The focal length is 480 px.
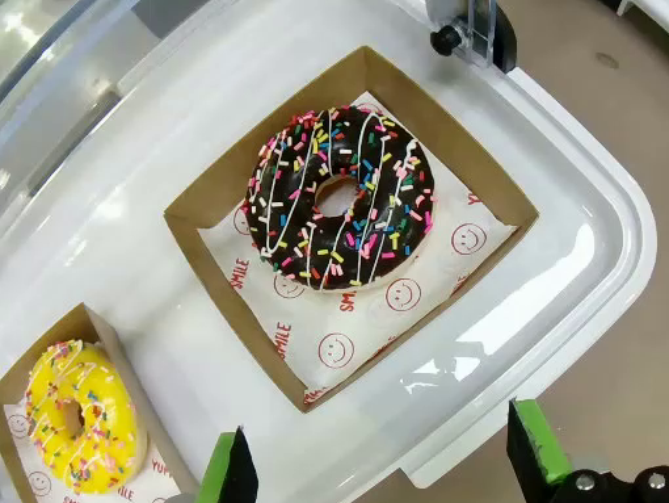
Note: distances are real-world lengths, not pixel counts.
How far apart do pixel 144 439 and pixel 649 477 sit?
24.2 centimetres

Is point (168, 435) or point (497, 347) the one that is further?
point (168, 435)

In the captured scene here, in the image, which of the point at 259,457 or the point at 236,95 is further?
the point at 236,95

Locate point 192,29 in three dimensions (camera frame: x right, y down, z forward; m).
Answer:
(-0.098, -0.152, 0.293)

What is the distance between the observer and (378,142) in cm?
22.0

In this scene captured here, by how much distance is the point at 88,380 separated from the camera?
0.772ft

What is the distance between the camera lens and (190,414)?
0.253 metres

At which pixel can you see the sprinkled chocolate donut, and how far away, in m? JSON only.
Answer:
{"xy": [336, 198], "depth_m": 0.235}

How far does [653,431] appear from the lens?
20.3cm

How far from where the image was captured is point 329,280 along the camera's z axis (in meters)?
0.215

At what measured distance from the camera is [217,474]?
0.110 meters

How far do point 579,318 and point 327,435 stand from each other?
139 millimetres

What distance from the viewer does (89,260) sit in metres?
0.289

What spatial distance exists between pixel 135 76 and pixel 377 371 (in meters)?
0.247

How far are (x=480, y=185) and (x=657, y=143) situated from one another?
12.0cm

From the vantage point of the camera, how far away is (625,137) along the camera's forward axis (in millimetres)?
236

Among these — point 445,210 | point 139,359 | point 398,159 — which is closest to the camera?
point 398,159

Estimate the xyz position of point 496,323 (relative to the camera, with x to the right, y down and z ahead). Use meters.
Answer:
(0.080, 0.035, 0.224)
